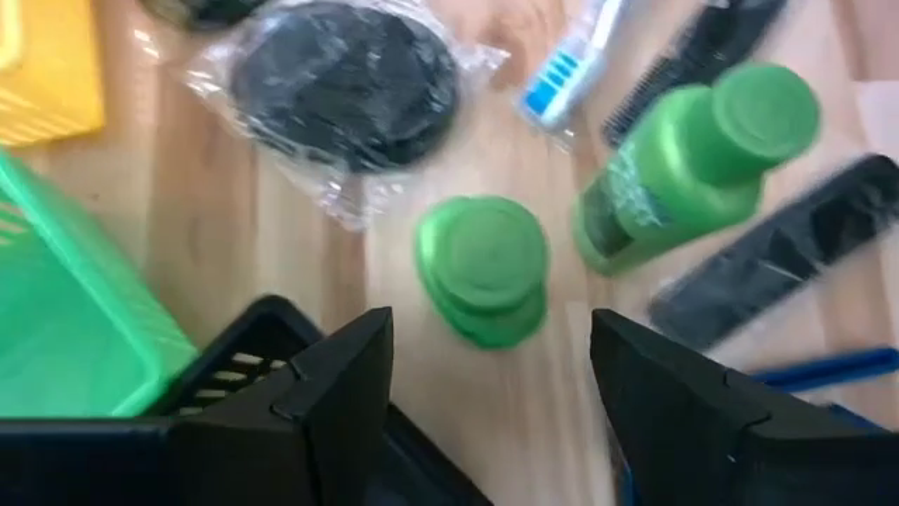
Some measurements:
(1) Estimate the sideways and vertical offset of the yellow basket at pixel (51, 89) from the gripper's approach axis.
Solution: 15.7 centimetres left, 5.7 centimetres up
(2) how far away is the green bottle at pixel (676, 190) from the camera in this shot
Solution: 11.2 centimetres
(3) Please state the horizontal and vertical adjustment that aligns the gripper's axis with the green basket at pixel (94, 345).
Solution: 14.7 centimetres left, 3.4 centimetres down
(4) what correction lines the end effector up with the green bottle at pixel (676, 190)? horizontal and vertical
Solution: 4.5 centimetres right, 3.3 centimetres up
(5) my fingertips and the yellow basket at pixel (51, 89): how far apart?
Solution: 18.4 centimetres
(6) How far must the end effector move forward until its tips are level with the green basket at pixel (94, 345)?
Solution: 5.3 centimetres
